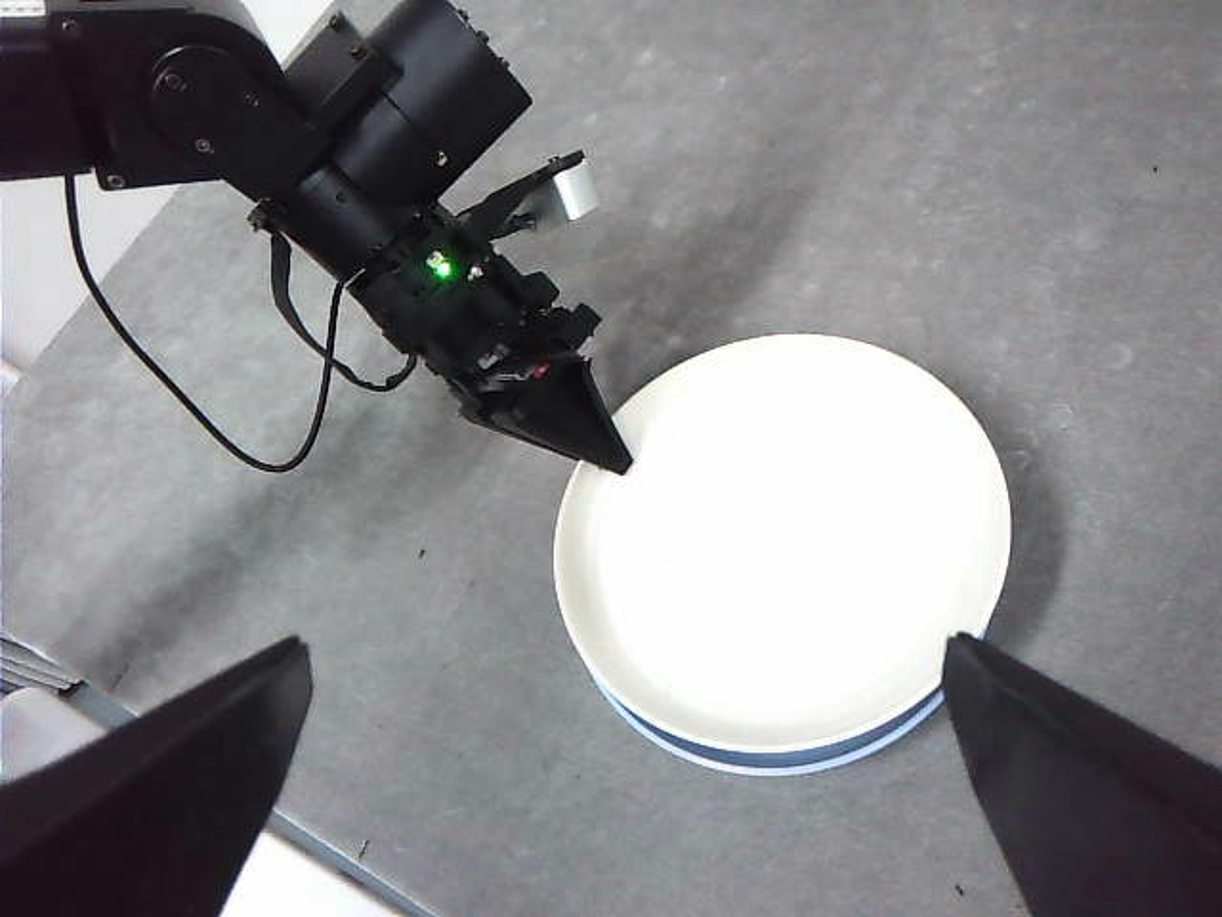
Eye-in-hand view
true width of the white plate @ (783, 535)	0.21 m
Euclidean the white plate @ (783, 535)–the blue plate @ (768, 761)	0.10 m
